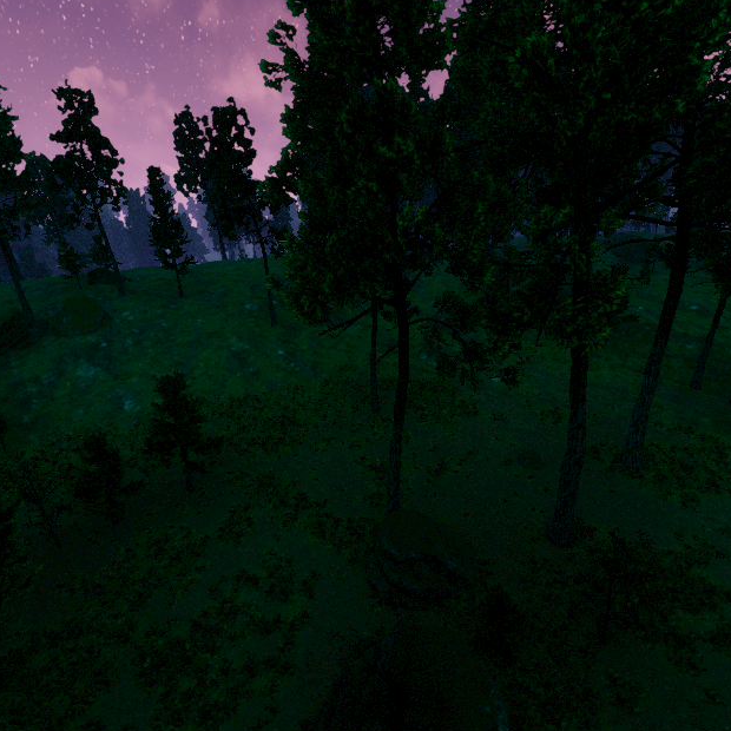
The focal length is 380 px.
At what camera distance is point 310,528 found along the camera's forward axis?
23.7 m

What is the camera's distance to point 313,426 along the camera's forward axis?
114 feet

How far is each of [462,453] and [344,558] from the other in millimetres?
12699

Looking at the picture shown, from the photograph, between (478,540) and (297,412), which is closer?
(478,540)

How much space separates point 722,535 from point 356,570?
67.9ft

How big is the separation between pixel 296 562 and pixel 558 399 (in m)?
27.1

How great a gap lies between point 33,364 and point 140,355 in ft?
30.9

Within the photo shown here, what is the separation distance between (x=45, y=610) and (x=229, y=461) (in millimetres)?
13942

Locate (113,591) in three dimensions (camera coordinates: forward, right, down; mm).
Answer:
(19199, -12849, 11539)

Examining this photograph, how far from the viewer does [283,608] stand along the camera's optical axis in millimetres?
18870

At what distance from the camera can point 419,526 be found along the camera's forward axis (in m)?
21.3

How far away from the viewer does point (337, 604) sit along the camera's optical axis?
19.0 m

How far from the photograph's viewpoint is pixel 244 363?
42.8m

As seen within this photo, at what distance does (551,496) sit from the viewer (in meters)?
24.9

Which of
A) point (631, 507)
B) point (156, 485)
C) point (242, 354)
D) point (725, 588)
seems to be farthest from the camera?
point (242, 354)

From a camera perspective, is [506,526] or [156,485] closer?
[506,526]

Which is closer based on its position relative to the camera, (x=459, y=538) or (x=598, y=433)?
(x=459, y=538)

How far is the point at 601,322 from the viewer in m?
14.9

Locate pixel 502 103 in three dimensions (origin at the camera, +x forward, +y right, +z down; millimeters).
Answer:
(19307, 7003, -13365)

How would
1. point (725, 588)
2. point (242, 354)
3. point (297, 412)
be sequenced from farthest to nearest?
point (242, 354)
point (297, 412)
point (725, 588)

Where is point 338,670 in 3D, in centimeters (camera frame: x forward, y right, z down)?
(1615, -114, 1311)

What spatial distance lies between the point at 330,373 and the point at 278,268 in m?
29.7

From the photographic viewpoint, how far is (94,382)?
123 ft
